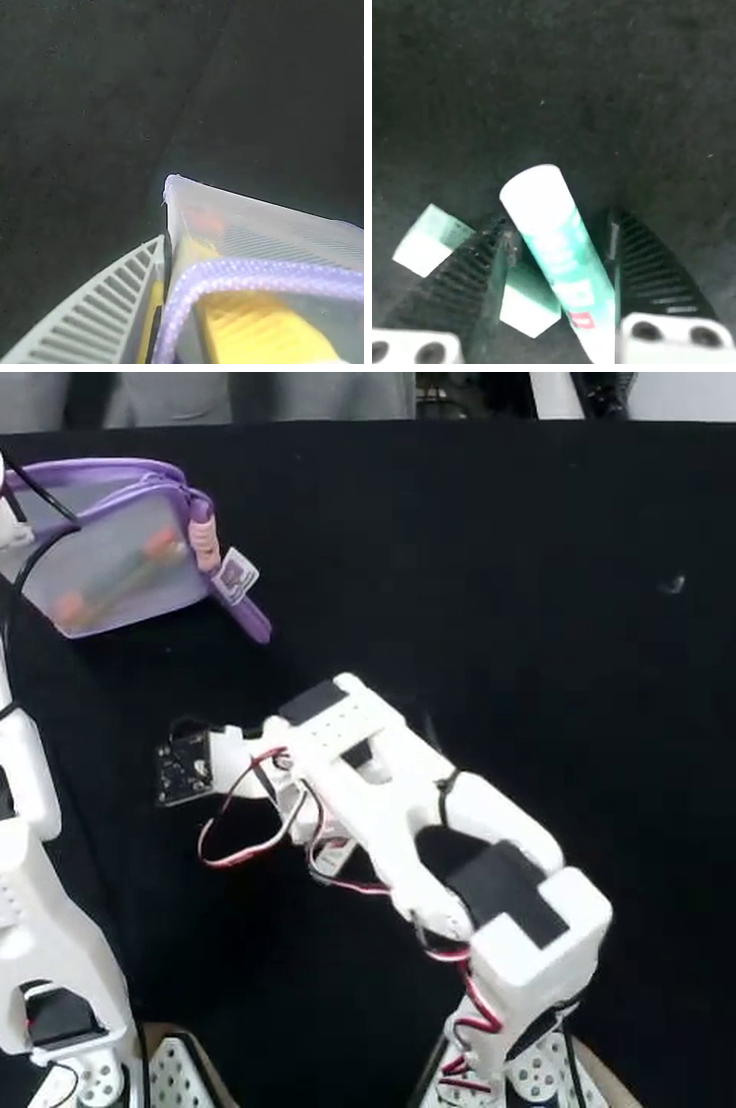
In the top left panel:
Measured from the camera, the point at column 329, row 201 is 11.3in away.
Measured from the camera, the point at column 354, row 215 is 11.3in away.
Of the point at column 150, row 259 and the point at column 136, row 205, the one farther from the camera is the point at column 136, row 205.
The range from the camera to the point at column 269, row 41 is 11.7in.
